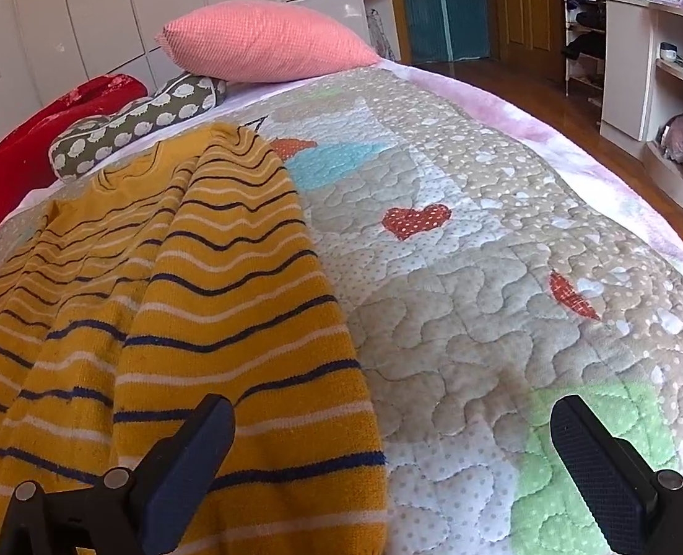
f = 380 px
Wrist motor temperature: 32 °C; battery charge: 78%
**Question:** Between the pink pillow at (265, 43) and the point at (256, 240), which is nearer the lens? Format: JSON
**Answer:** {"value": "point at (256, 240)"}

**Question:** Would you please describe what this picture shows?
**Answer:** The picture shows a bedroom seen from a gripper's camera, with clothing and pillows lying on a bed that has a patterned quilt over it.

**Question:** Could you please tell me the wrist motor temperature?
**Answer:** It is 32 °C.

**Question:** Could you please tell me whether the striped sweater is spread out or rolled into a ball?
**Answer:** The striped sweater is spread out on the bed.

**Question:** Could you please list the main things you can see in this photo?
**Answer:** I can see a striped sweater, a patchwork quilt on a bed, pillows, some red fabric, white shelving and two dark gripper fingers.

